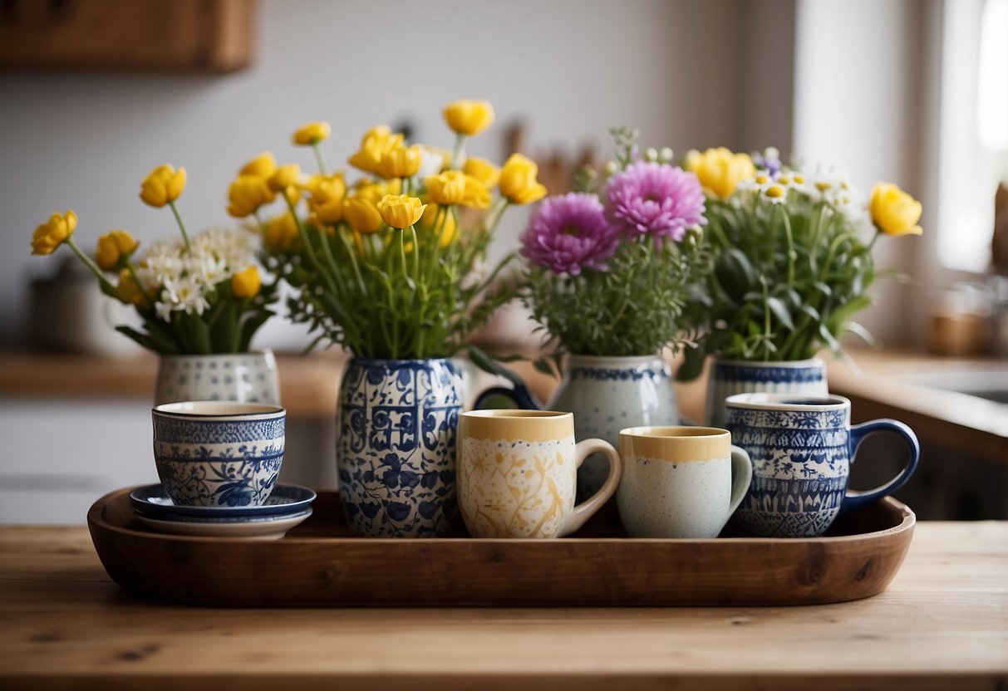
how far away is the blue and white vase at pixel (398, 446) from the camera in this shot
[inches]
45.3in.

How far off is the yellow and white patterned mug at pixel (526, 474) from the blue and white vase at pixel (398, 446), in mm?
101mm.

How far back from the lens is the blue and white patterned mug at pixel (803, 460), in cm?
114.0cm.

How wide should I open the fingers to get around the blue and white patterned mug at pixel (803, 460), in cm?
12.7cm.

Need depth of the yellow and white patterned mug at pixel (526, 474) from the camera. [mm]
1102mm.

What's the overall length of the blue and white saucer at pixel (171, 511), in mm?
122mm.

